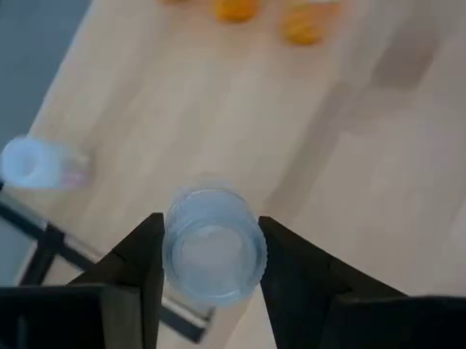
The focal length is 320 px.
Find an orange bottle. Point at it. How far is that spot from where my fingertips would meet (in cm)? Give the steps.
Where the fingertips would meet: pixel (216, 233), depth ≈ 11.0 cm
Orange bottle: pixel (311, 14), depth ≈ 21.3 cm
Ahead = object depth − fingertip depth = 21.3 − 11.0 = 10.3 cm
Right of the fingertips ≈ 7.4 cm
Down from the fingertips ≈ -13.1 cm
Total distance = √(ahead² + right² + down²) = √(10.3² + 7.4² + (-13.1)²) = 18.2 cm
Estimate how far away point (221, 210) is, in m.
0.09
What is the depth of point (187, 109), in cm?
23.1
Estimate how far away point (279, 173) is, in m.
0.22
